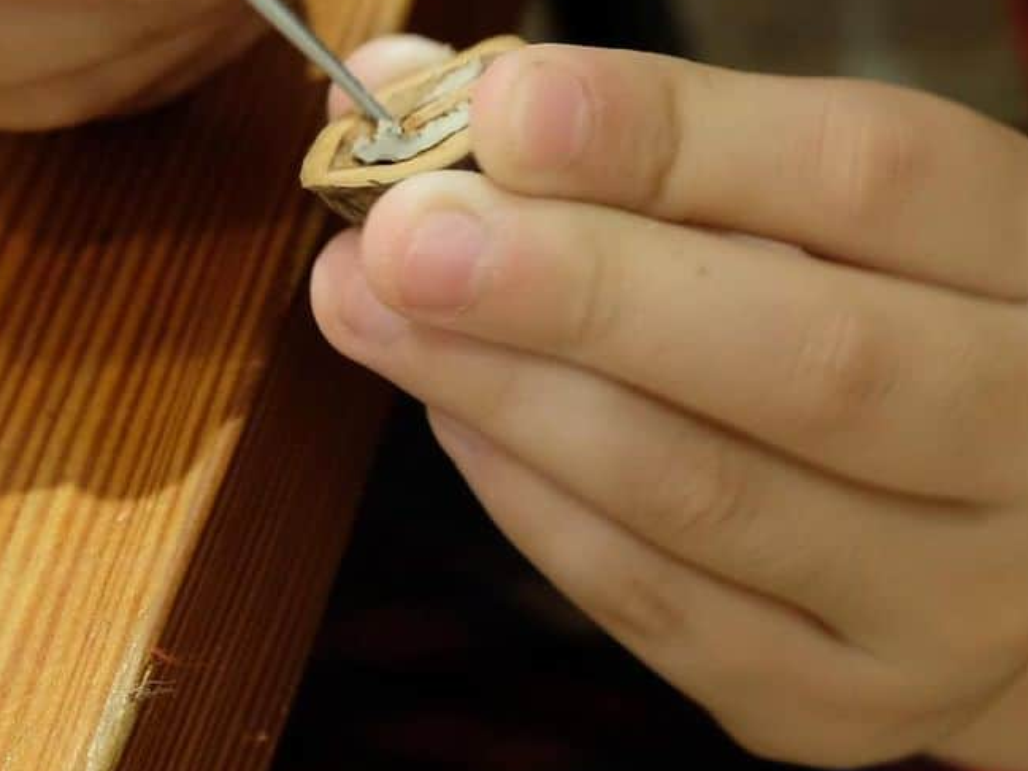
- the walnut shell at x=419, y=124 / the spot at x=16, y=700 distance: 6.5 centimeters.
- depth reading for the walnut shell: 23.5 centimeters.
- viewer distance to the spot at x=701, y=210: 23.0 centimeters.
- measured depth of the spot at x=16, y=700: 22.3 centimeters.
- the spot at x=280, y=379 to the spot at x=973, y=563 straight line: 7.5 centimeters.
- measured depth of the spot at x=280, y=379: 24.2 centimeters.
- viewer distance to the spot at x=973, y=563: 26.2 centimeters.
